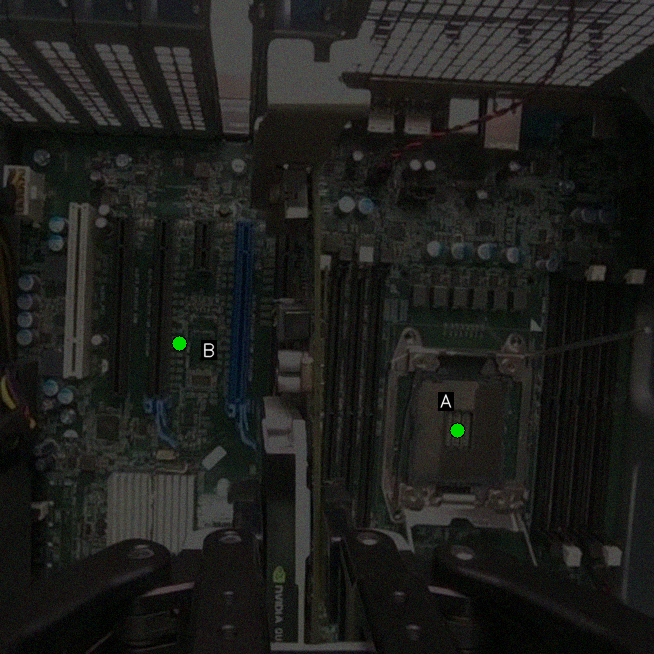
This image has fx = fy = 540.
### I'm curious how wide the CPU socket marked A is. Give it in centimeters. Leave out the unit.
7.7

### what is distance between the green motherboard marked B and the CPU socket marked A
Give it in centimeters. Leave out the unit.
15.2

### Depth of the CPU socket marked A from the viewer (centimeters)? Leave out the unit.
28.0

